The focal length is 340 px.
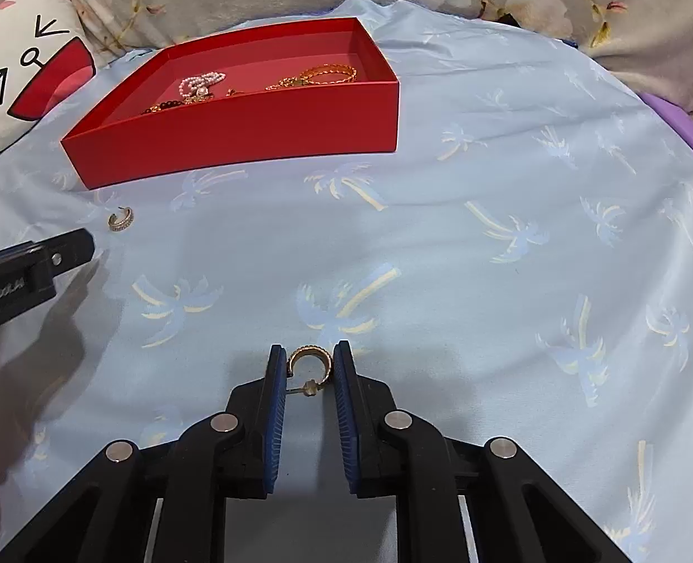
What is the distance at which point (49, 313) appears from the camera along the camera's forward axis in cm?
14.0

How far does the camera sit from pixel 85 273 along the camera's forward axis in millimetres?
157

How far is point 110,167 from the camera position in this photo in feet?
0.650

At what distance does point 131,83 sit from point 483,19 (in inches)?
20.86

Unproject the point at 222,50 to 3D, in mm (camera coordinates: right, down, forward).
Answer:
(-144, -281, 330)

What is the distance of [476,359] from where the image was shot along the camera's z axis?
0.127 metres

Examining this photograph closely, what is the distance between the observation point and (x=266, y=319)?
140 mm

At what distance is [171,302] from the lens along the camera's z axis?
145mm

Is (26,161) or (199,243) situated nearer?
(199,243)

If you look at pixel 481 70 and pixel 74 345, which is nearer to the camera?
pixel 74 345

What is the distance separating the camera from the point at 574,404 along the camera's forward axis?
111 mm

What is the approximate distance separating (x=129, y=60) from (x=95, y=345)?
612mm

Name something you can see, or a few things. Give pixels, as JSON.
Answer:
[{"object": "gold hoop earring", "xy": [310, 357]}]

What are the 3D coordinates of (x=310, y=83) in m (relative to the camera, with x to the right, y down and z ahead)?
(-0.031, -0.190, 0.290)

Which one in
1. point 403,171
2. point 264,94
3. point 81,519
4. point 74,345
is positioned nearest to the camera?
point 81,519

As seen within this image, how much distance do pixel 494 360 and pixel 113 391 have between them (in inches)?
6.23

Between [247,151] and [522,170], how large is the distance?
0.183 meters

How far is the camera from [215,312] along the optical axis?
142 millimetres
